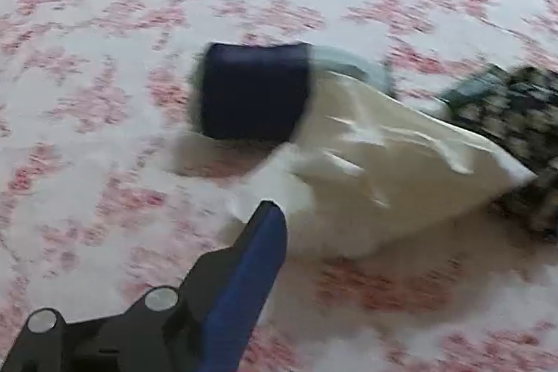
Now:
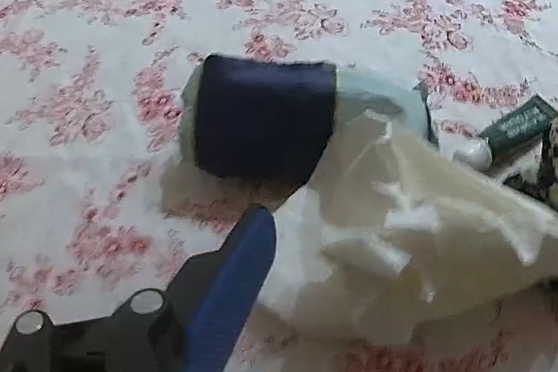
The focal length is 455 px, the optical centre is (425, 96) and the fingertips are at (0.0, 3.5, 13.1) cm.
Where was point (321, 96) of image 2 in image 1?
[298, 69]
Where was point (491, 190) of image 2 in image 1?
[434, 123]
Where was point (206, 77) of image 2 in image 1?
[208, 63]
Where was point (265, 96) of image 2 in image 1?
[253, 72]
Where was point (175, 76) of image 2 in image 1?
[183, 72]
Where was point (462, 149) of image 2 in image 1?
[422, 107]
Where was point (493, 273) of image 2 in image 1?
[439, 189]
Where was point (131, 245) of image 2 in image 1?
[150, 202]
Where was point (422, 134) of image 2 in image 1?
[380, 90]
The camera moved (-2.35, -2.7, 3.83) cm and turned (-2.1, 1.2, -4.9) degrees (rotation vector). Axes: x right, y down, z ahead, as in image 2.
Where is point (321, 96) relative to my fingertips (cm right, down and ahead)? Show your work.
Match in image 1: (298, 69)
Lens distortion: small
Corrected for the turn = (298, 69) rotated by (2.1, -1.2, 4.9) degrees = (291, 41)
Shift in y = 41 - 96 = -55 px
Pixels from centre = 41 - 96 = -55 px
Depth = (focal length · move down - pixels from centre · move ahead) / shift = (455 · (-2.7) - (-55) · 3.83) / (-55) = (-1228.5 - (-210.65)) / (-55) = -1017.85 / (-55) = 18.5 cm
Right of the camera = (x - centre x) · depth / focal length = (321 - 425) · 18.5 / 455 = -4.2 cm
Down from the camera = (y - centre y) · depth / focal length = (96 - 96) · 18.5 / 455 = 0.0 cm
From the fingertips = (right, down, depth) - fingertips = (-4.2, 0.0, 18.5) - (0.0, 3.5, 13.1) = (-4.2, -3.5, 5.4) cm
Between the fingers? no
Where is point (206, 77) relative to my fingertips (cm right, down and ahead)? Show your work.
Match in image 1: (208, 63)
Lens distortion: too large to triangulate
Estimated depth ≈ 16.7 cm
Right of the camera ≈ -8.8 cm
Down from the camera ≈ -0.8 cm
From the fingertips = (right, down, depth) - fingertips = (-8.8, -0.8, 16.7) - (0.0, 3.5, 13.1) = (-8.8, -4.3, 3.6) cm
Between the fingers? no
